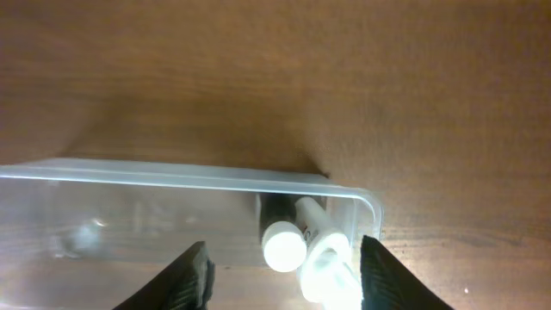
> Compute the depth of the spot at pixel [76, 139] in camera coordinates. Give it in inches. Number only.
11.1
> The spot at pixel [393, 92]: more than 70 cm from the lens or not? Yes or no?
no
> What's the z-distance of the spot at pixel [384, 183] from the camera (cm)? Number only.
31.5
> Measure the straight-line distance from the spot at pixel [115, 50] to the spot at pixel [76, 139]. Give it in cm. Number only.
10.0
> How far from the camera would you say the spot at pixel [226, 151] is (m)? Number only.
0.297
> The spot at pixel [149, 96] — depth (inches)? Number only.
11.1
